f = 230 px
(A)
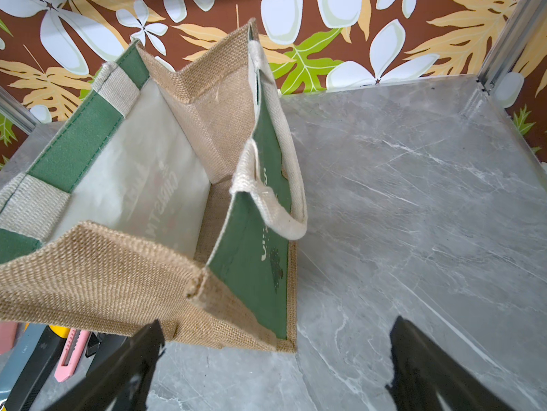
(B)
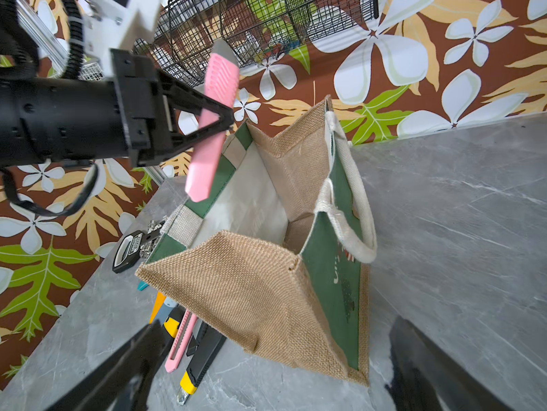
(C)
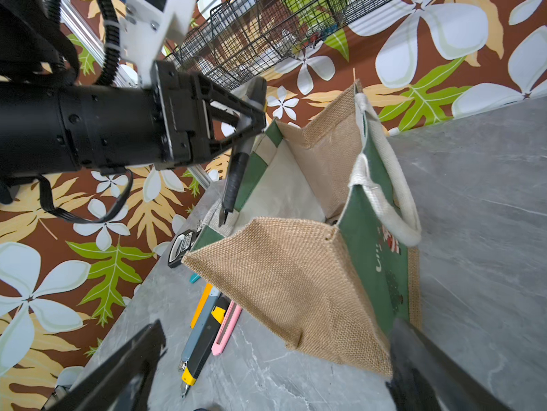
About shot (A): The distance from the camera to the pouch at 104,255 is 13 centimetres.
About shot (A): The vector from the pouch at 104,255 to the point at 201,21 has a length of 50 centimetres.
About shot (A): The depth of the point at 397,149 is 42 centimetres.
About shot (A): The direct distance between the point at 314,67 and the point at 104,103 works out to 44 centimetres.
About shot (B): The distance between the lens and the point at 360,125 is 60 centimetres.
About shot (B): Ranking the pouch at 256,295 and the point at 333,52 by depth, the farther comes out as the point at 333,52.
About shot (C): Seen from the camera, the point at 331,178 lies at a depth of 39 centimetres.
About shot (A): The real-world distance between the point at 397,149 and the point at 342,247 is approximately 21 centimetres.
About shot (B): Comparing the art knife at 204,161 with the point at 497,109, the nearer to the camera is the art knife at 204,161.
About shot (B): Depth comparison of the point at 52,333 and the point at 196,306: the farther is the point at 52,333.
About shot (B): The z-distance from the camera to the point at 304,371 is 32 centimetres.
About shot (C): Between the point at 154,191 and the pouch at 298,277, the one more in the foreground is the pouch at 298,277.
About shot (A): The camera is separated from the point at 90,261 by 13 centimetres.
